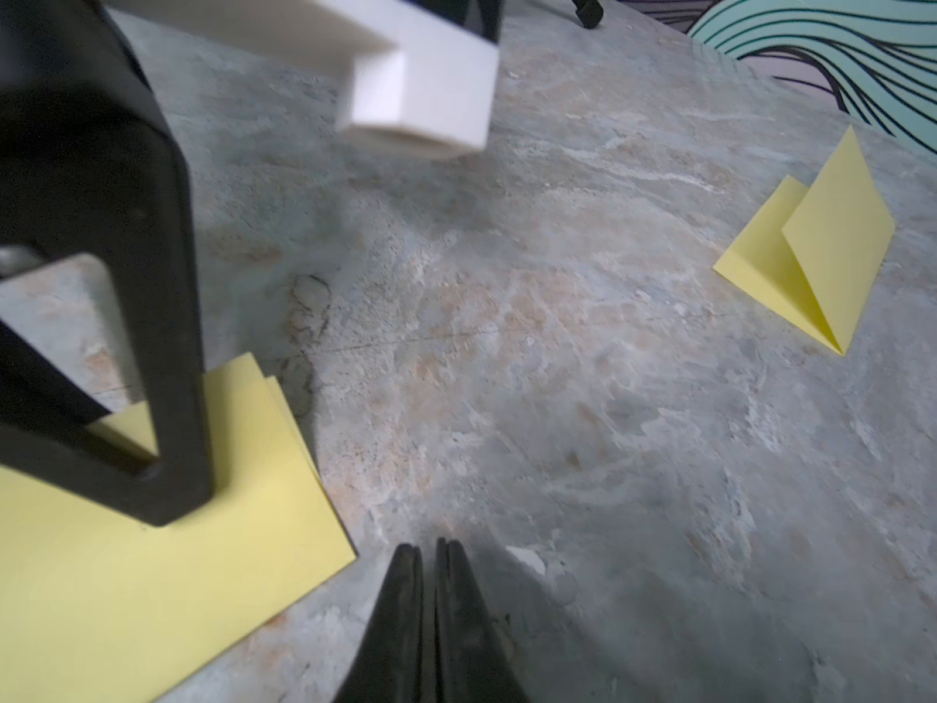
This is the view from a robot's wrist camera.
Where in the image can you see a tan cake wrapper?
not in frame
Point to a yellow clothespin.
no yellow clothespin visible
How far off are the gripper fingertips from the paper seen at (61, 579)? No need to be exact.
85 millimeters
